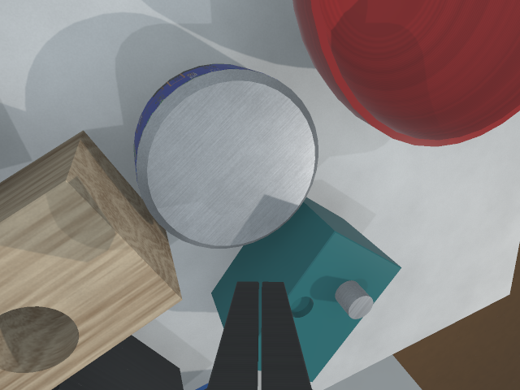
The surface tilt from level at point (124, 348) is 90°.
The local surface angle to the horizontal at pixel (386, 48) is 13°.
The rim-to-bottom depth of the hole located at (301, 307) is 4 mm.
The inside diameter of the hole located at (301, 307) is 13 mm.
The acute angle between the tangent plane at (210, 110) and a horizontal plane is 0°.
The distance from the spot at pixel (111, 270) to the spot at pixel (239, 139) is 72 mm.
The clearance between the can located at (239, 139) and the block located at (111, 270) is 5 mm.
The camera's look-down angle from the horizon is 58°.
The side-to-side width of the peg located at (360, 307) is 14 mm.
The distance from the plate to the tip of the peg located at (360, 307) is 12 mm.
